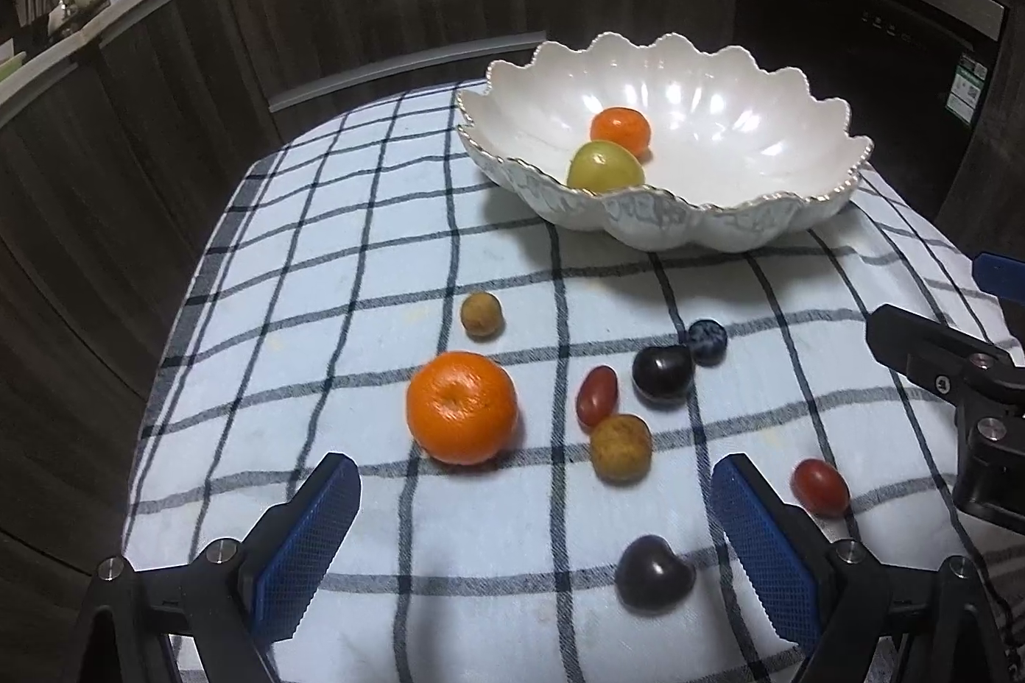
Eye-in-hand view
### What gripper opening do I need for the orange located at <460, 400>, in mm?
44 millimetres

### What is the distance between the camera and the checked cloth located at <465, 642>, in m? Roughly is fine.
0.14 metres

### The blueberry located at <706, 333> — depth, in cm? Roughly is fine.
20 centimetres

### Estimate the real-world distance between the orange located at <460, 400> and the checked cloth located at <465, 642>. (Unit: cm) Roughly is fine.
10 centimetres

